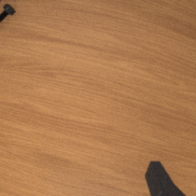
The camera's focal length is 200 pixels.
Q1. Roughly how far is point 139,84 from the bolt seen at 3,15 in the actual scene?
A1. 6.6 in

Q2. How distant is point 21,36 from point 67,97?
A2. 3.5 in

Q3. How far into the scene is point 21,36, counting from the camera?
A3. 8.1 in

Q4. What is the distance between the camera and the bolt seen at 3,15?
A4. 7.5 in

Q5. How far into the scene is point 55,76, counting from the camera?
A5. 8.5 in

Q6. Can you tell how far point 169,145 is from the camera?
A6. 8.9 in

Q7. Give the depth of point 139,84 relative to the camera.
A7. 8.4 in

